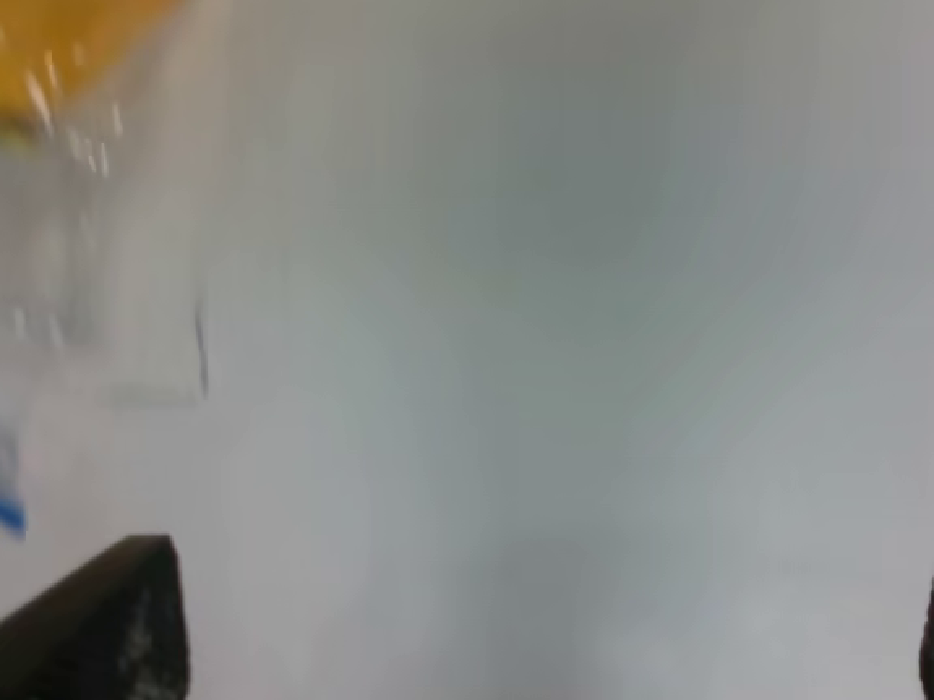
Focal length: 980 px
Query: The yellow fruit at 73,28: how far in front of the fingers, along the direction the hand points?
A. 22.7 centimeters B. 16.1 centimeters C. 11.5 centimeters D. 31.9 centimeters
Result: A
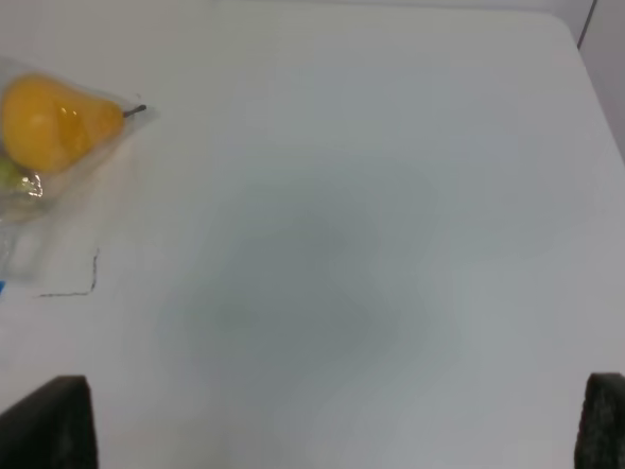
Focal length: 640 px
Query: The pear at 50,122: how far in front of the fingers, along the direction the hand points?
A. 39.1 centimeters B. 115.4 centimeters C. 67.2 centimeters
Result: A
